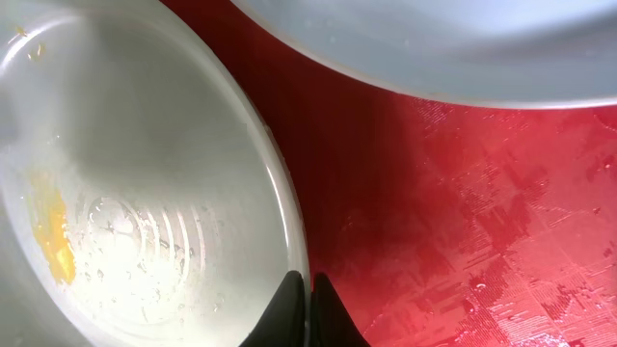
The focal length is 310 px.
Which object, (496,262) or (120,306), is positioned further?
(120,306)

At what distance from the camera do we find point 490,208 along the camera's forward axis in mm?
84

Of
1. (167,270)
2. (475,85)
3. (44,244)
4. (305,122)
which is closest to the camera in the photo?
(475,85)

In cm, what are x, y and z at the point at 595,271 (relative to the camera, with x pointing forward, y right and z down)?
(7.9, 7.4, 2.5)

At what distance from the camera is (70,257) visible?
0.474 ft

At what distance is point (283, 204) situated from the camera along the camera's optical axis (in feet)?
0.332

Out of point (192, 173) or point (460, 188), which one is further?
point (192, 173)

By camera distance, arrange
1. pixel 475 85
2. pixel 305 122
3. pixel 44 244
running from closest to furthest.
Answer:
1. pixel 475 85
2. pixel 305 122
3. pixel 44 244

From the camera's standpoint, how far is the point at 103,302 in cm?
14.3

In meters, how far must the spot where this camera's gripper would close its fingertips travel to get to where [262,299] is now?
0.024

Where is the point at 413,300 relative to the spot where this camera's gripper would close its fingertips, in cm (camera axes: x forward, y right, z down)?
(0.1, 3.3, 0.5)

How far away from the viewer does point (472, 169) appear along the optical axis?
8.3cm

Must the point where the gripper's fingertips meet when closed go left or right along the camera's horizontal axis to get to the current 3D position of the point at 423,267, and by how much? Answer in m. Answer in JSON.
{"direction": "right", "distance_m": 0.035}

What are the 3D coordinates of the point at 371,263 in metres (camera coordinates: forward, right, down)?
(0.098, 0.021, 0.029)

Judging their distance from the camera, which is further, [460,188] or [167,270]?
[167,270]

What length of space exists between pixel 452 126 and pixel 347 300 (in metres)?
0.064

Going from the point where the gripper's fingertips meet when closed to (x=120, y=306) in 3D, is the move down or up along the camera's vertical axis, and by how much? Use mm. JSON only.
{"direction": "down", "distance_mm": 25}

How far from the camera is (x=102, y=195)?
0.421 feet

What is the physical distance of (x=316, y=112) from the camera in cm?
9.4

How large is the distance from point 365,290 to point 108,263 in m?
0.111

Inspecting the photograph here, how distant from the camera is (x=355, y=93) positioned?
8.9 centimetres

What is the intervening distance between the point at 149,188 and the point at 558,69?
128 millimetres

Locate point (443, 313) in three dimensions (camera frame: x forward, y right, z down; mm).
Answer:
(94, 42, 43)

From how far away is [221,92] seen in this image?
10.0cm

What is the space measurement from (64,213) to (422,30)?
0.161 m

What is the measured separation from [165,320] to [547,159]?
14.6cm

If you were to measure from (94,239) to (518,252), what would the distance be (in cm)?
15.9
